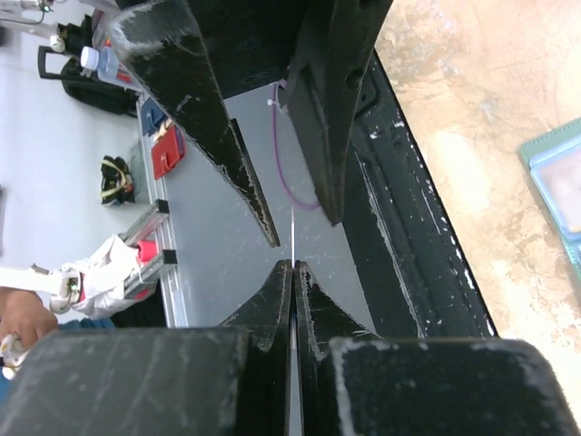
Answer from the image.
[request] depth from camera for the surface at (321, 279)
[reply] 42.8 centimetres
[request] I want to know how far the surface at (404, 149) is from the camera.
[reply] 36.3 centimetres
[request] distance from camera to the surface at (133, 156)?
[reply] 256.0 centimetres
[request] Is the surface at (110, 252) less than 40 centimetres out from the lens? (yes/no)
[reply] no
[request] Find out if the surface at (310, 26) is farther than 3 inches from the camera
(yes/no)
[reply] yes
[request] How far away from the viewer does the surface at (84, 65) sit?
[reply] 56.6 centimetres
